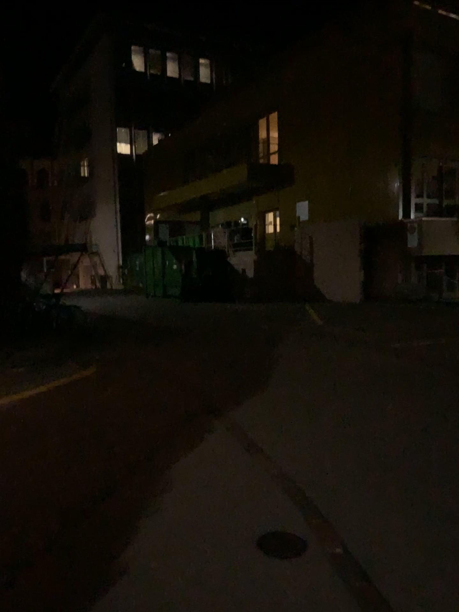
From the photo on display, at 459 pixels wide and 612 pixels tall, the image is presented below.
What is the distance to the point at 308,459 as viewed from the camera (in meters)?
3.88

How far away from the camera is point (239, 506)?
3.12 m

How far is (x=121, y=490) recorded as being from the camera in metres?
3.33

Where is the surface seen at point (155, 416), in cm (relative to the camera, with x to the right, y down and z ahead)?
(-71, 113, 496)

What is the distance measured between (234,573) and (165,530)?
20.8 inches

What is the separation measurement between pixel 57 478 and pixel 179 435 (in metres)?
1.18

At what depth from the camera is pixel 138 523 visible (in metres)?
2.90

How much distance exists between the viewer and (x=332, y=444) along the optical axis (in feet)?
13.7

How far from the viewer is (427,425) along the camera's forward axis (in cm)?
459

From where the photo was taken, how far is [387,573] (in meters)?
2.45

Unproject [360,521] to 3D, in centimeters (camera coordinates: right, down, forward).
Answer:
(76, 128, 294)

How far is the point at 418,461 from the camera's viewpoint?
3.82m

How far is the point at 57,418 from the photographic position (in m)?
4.91

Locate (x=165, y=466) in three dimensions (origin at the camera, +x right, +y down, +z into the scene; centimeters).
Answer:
(-46, 122, 373)
